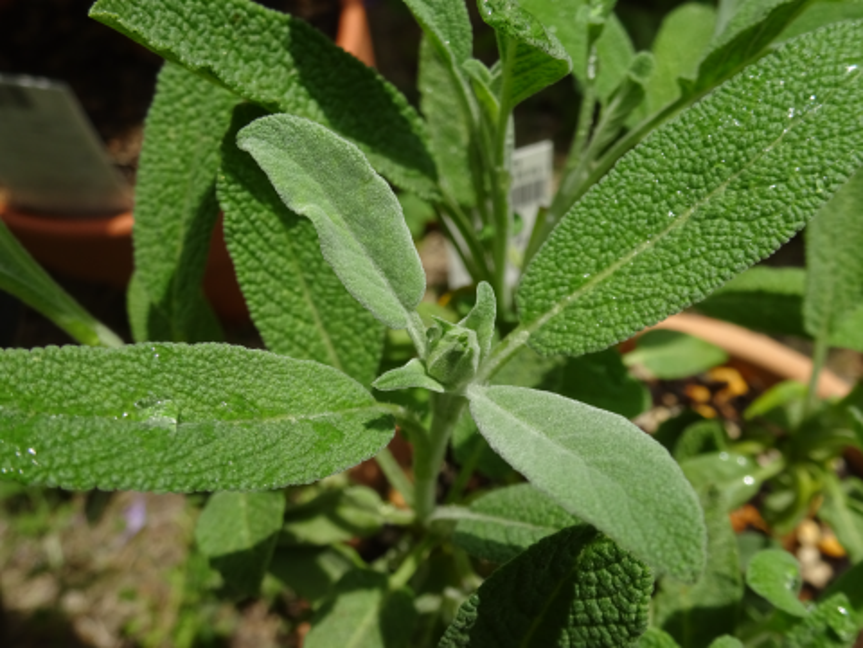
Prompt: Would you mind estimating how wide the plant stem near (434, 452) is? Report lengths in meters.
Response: Approximately 0.005 m.

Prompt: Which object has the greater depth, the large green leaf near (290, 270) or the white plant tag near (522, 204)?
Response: The white plant tag.

